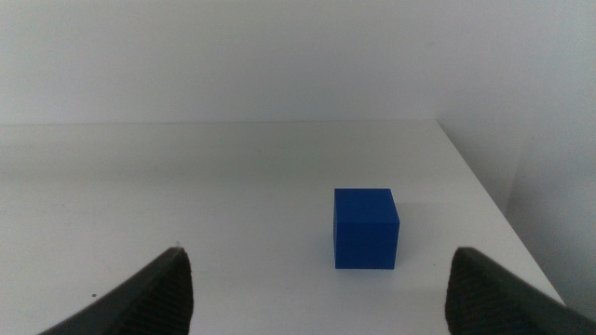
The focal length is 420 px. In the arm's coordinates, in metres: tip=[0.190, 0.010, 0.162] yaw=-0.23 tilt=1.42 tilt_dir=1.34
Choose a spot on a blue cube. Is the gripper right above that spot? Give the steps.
Blue cube: at (365, 230)
Where the gripper would land: below the image
Offset right in the image: about 0.046 m
Offset up in the image: about 0.179 m
Image right, in the arm's axes = (cos(yaw), sin(yaw)) = (cos(-0.23), sin(-0.23)) = (0.974, -0.228)
Image up, in the arm's axes = (-sin(yaw), cos(yaw)) = (0.228, 0.974)
Move = offset right * image right + offset up * image up = 0.046 * (0.974, -0.228) + 0.179 * (0.228, 0.974) = (0.086, 0.164) m
New position = tip + move = (0.190, 0.010) + (0.086, 0.164) = (0.276, 0.174) m
Distance to move = sqrt(0.086^2 + 0.164^2) = 0.185 m
Lined up (within 0.02 m)? 0.185 >= 0.02, so no
